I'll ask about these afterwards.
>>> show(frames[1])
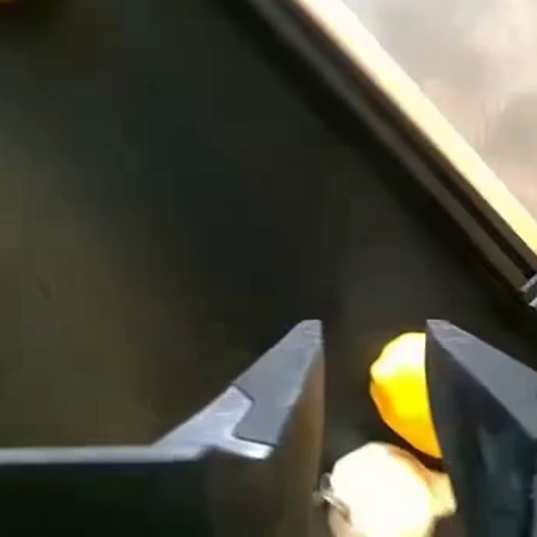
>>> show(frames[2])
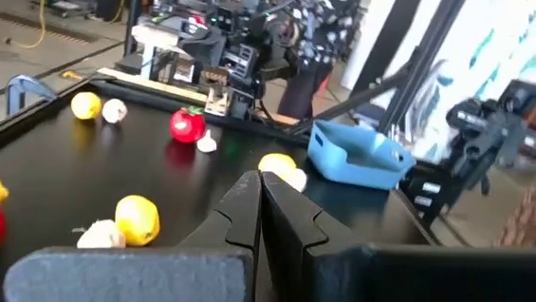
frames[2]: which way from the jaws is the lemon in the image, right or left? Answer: Left
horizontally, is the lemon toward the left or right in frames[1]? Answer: Right
